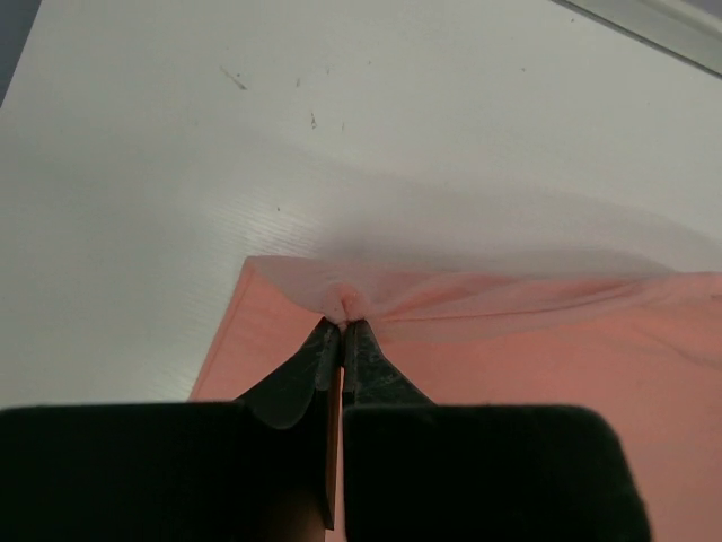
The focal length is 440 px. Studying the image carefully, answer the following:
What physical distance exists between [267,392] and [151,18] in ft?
0.956

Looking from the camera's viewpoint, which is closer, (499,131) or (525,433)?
(525,433)

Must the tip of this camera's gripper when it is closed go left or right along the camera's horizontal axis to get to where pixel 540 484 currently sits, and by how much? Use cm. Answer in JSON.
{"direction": "right", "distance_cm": 1.8}

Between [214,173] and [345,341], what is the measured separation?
0.201m

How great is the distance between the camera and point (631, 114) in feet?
0.970

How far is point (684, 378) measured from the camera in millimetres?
290

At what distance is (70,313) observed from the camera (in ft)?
0.911

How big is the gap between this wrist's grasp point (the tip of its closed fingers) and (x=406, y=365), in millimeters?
141

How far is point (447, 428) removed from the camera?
3.3 cm

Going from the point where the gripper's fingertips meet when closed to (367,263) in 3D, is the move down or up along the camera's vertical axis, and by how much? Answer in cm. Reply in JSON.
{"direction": "up", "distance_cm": 2.5}

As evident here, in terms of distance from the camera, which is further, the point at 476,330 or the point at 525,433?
the point at 476,330

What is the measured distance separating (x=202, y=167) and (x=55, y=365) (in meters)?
0.157

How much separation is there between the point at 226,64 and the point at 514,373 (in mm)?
271

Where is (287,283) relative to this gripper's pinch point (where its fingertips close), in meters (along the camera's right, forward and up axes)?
(-0.043, 0.131, 0.012)

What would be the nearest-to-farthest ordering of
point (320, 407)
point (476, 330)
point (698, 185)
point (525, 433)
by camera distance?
1. point (525, 433)
2. point (320, 407)
3. point (476, 330)
4. point (698, 185)

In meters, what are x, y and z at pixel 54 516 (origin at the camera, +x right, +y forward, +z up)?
(-0.021, 0.030, -0.016)

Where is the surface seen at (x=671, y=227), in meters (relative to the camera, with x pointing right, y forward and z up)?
(0.211, 0.299, 0.034)

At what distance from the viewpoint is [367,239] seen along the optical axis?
0.287 meters

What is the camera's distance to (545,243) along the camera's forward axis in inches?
11.58

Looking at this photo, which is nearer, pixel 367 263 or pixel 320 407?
pixel 320 407

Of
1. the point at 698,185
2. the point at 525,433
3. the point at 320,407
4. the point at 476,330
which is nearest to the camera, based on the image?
the point at 525,433

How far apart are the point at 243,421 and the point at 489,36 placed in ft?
1.039

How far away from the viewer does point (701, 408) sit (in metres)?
0.291

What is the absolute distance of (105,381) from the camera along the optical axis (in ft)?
0.919

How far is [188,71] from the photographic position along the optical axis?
279 mm

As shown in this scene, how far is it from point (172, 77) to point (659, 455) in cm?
40.2

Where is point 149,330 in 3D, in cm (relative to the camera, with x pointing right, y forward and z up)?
(-13.7, 28.1, -3.4)
